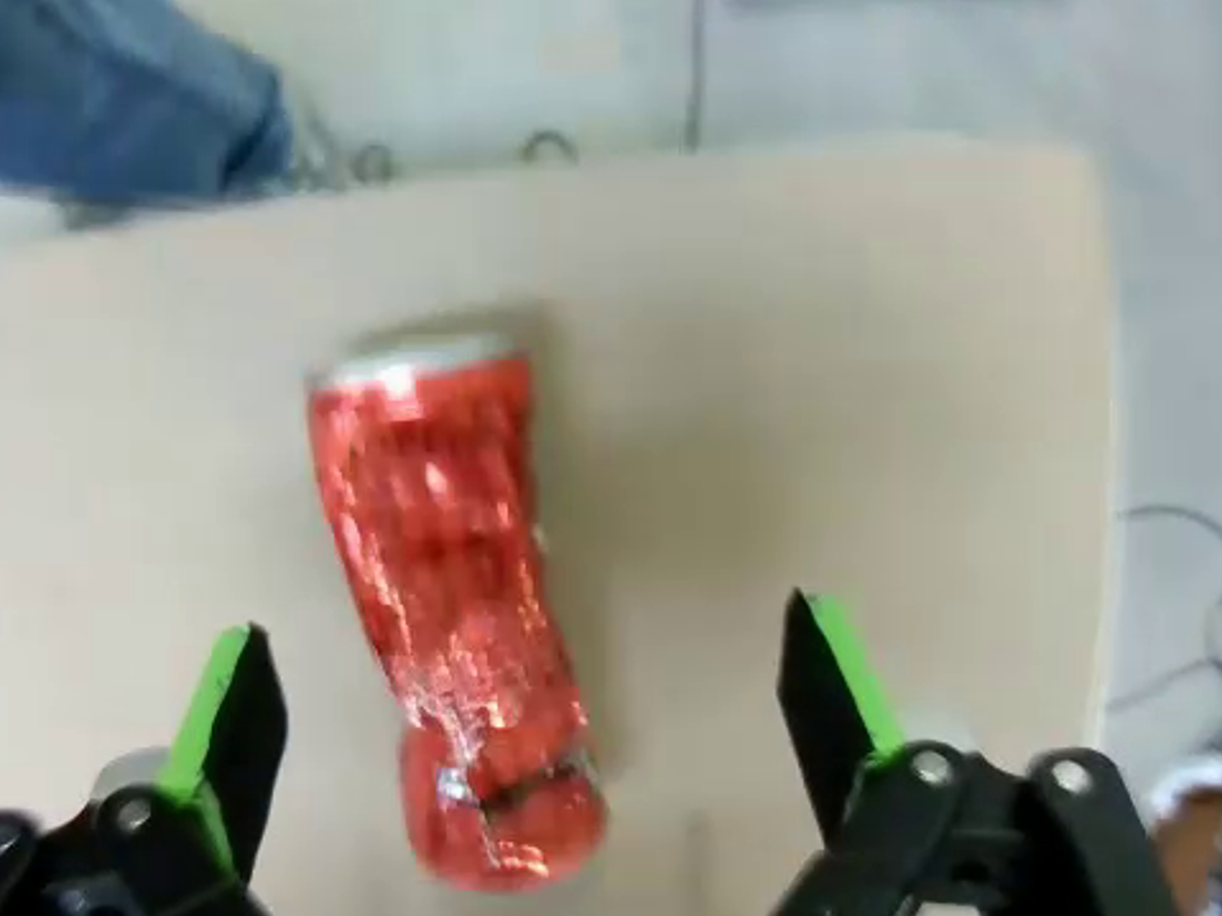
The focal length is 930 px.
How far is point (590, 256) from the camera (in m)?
0.223
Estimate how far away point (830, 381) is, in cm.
22.3
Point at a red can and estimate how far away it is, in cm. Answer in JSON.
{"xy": [422, 424], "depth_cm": 18.4}
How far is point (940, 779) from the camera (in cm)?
9.4
